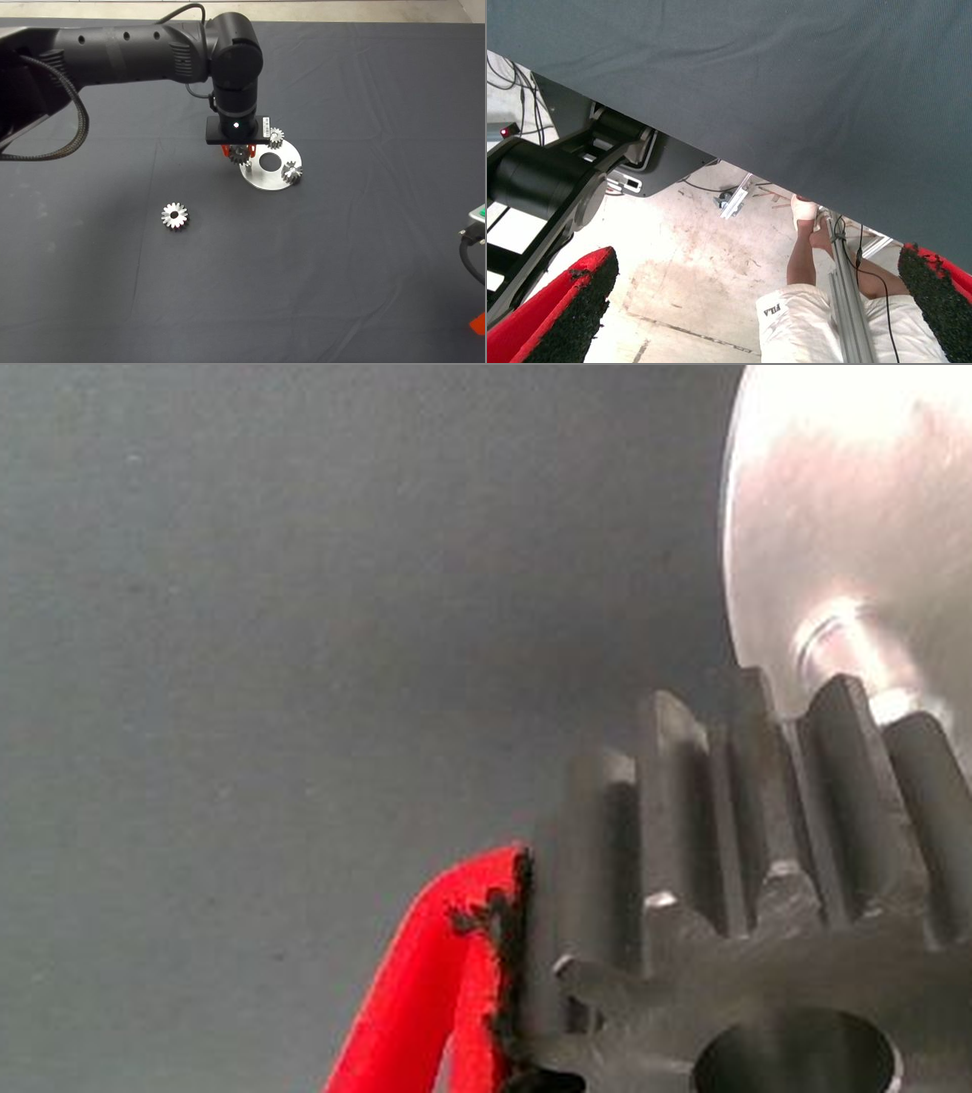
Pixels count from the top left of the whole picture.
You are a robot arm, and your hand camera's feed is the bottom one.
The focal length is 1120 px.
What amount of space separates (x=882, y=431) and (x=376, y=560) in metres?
0.07

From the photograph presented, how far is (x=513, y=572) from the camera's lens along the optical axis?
0.508ft

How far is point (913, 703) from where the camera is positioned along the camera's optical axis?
0.14 meters

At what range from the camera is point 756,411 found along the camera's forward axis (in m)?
0.14

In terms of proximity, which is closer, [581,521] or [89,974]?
[581,521]

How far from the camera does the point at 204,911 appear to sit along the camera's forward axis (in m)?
0.19

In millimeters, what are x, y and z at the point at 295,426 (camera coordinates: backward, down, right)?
(-148, -40, -24)

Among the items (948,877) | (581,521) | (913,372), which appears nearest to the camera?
(948,877)

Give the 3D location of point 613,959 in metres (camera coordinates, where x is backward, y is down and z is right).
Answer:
(-0.077, 0.016, 0.009)

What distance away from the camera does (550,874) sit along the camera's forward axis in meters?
0.09

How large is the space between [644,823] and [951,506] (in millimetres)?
83

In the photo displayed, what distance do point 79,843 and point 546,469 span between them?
93 millimetres

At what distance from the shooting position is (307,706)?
168 millimetres

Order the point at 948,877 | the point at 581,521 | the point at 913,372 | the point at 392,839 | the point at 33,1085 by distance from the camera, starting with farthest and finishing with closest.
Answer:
the point at 33,1085 → the point at 392,839 → the point at 581,521 → the point at 913,372 → the point at 948,877

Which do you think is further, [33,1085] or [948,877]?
[33,1085]

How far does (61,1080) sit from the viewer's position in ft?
0.68

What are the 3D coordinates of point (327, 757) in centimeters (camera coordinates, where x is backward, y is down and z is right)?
(-17.2, 0.4, -2.3)

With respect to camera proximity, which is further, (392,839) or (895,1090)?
(392,839)

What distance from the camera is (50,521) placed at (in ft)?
0.52

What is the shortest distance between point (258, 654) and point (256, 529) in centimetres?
1.9

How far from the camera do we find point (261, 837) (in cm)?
18.0

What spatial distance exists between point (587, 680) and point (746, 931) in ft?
0.29

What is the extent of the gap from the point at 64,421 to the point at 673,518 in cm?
8.0
